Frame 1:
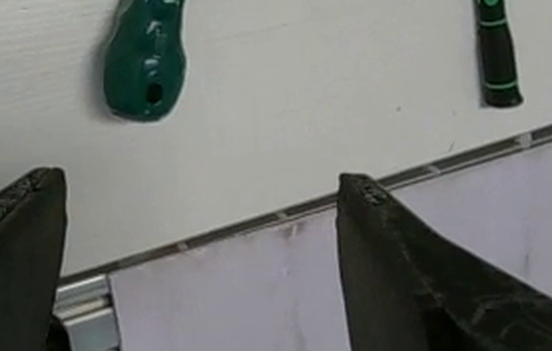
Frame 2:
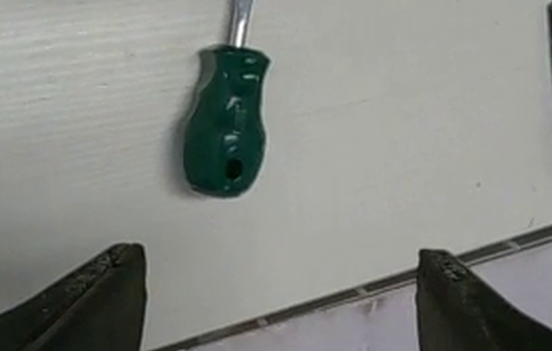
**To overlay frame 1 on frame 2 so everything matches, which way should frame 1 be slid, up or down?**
down

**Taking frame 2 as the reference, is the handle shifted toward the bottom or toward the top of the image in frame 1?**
toward the top

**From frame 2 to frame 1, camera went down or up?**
down

